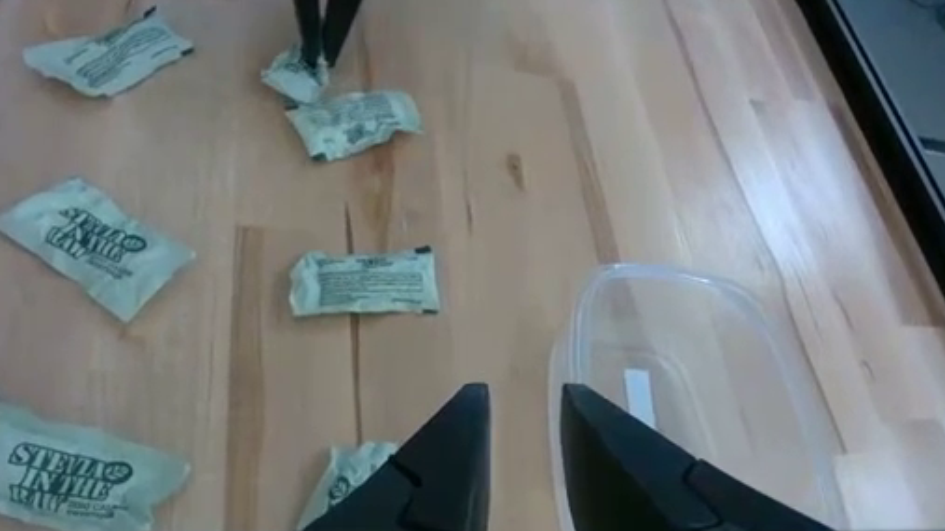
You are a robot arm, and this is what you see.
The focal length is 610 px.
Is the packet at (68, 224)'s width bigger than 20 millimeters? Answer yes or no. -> Yes
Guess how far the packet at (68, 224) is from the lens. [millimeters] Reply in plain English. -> The packet at (68, 224) sits about 215 millimeters away.
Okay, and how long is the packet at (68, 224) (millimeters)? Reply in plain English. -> 58 millimeters end to end.
